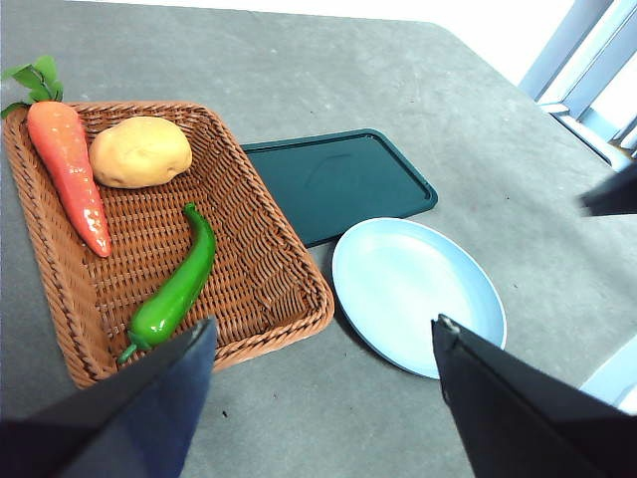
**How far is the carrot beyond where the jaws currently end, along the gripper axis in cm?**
27.1

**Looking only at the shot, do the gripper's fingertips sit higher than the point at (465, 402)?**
Yes.

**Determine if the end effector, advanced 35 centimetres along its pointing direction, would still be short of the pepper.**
No.

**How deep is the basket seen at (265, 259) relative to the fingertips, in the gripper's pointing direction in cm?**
27.9

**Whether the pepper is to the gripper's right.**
No.

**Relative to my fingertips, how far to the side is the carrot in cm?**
21.6 left

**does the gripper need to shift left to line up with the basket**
Yes.

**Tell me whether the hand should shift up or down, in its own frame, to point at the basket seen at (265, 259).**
down

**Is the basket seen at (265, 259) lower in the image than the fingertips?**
No.

